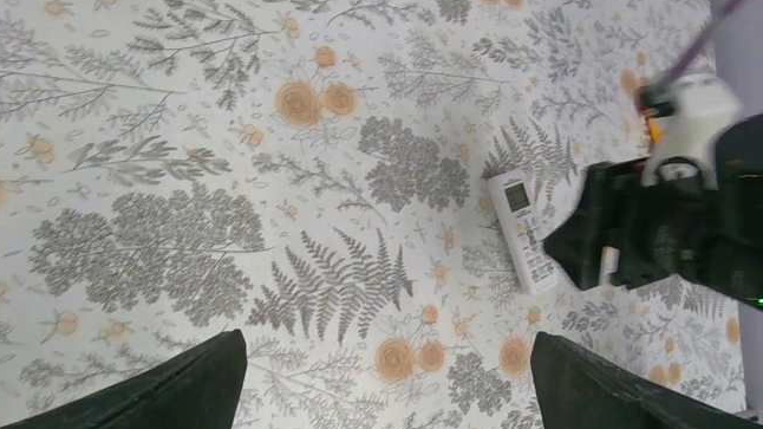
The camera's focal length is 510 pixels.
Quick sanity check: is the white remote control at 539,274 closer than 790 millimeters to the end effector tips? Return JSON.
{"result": true}
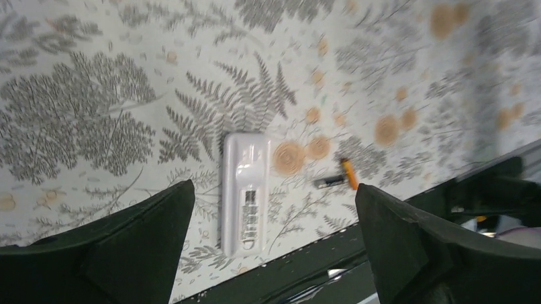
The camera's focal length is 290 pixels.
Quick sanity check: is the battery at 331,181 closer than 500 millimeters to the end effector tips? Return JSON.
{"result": true}
